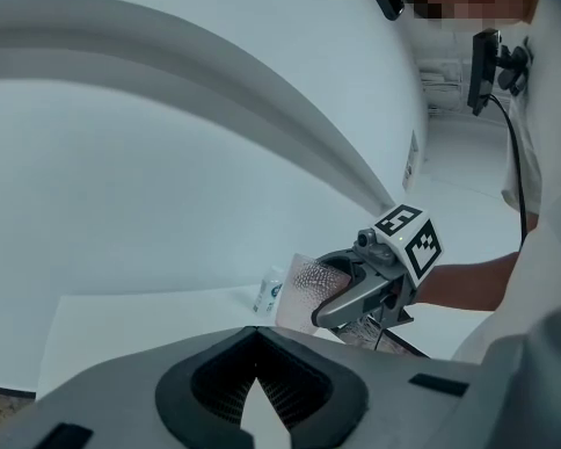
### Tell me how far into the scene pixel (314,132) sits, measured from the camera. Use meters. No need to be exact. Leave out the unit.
0.73

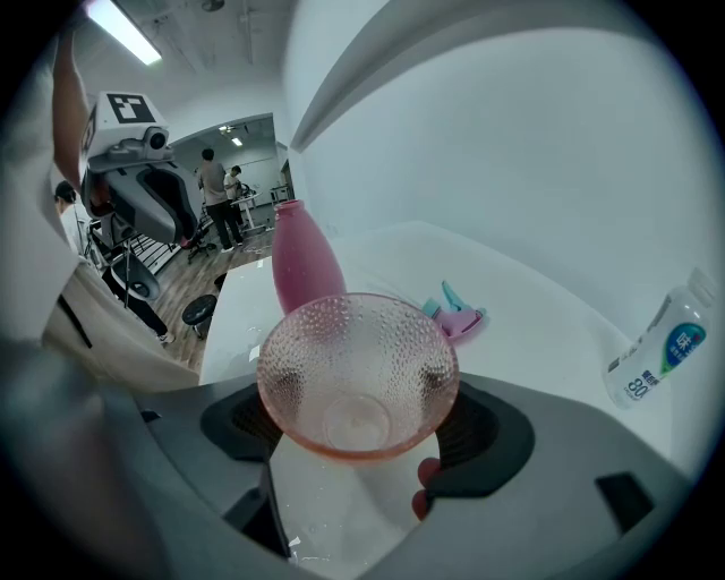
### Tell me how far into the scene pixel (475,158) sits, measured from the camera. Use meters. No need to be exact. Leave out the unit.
0.34

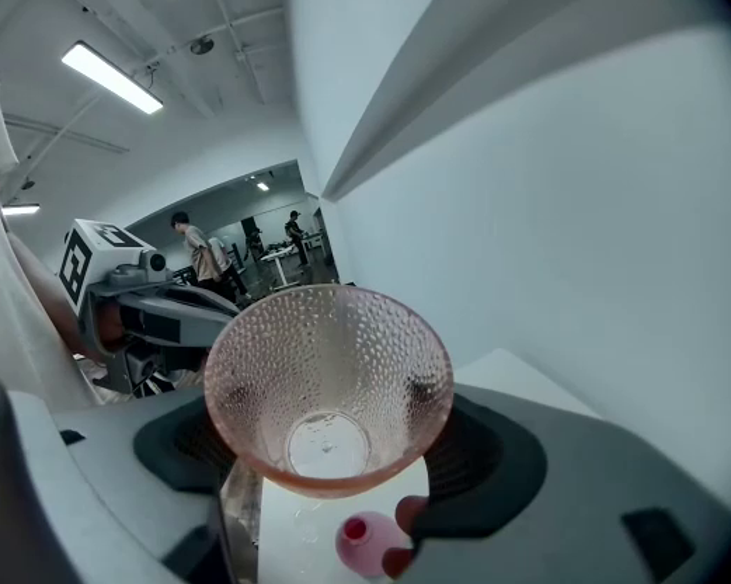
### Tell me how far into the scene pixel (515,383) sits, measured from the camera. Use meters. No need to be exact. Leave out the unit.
0.41

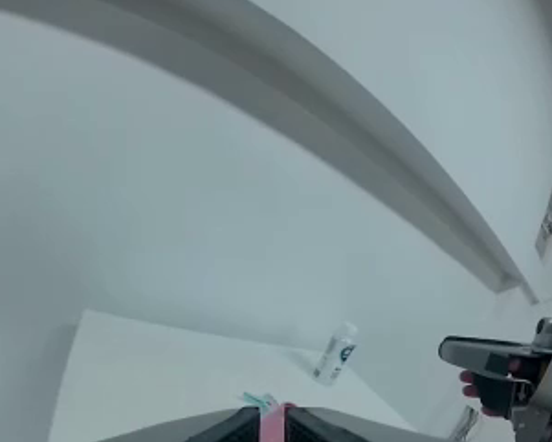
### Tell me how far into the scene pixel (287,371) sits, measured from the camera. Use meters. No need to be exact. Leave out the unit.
0.66

